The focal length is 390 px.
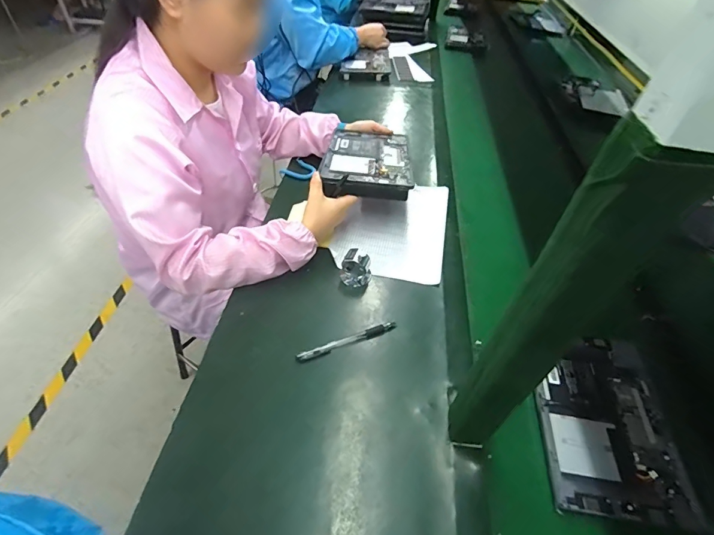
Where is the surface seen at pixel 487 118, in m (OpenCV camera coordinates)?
(0.422, -0.482, 1.264)

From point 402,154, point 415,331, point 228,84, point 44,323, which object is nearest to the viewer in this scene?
point 415,331

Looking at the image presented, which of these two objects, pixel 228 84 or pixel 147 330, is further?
pixel 147 330

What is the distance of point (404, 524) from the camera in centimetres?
43.6

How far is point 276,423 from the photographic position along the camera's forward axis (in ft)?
1.715

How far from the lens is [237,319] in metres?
0.606

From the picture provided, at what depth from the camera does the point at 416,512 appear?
0.440 metres

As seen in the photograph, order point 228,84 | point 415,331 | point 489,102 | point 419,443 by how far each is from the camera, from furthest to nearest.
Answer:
point 489,102 > point 228,84 > point 415,331 > point 419,443

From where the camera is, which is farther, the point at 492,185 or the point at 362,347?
the point at 492,185

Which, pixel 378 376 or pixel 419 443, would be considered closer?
pixel 419 443

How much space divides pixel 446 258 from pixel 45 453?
1330 mm

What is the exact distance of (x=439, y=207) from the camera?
827mm

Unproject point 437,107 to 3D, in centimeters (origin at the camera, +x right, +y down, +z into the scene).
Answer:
(25.0, -49.7, 121.7)

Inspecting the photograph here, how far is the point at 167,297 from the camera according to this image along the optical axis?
0.864 m

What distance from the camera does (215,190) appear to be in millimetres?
716

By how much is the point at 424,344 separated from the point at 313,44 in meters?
1.112

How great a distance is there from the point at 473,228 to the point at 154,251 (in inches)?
22.95

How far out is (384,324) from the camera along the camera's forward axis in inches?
24.08

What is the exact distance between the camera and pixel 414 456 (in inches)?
18.87

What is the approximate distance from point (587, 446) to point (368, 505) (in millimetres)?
285

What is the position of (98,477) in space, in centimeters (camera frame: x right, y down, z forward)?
(-75.2, 61.1, 114.2)

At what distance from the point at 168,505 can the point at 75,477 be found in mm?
977

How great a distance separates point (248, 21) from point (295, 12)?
0.778 metres
